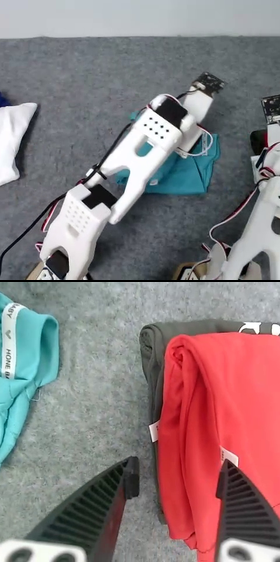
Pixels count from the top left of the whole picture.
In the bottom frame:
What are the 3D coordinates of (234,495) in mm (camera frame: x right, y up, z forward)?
(36, -28, 99)

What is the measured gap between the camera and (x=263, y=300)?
0.25m

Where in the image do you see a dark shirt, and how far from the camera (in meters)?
(151, 358), 0.192 meters

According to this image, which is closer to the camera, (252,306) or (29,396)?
(29,396)

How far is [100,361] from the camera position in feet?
0.71

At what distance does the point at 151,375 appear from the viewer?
7.88 inches

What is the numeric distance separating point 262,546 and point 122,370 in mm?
175

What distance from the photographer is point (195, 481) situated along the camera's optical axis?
176mm

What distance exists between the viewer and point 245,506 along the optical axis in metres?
0.09

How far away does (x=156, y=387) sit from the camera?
0.20 m

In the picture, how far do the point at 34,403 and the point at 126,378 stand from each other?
0.07 meters

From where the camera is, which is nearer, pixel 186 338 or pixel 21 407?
pixel 186 338

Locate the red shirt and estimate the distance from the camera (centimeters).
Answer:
(234, 416), 18.1 centimeters

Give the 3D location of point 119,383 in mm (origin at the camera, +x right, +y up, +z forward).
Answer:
(-17, 32, 221)

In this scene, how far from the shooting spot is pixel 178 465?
185 mm

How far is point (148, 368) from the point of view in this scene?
8.13 inches

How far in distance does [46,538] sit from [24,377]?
0.437 feet

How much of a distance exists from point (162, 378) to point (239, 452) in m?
0.08
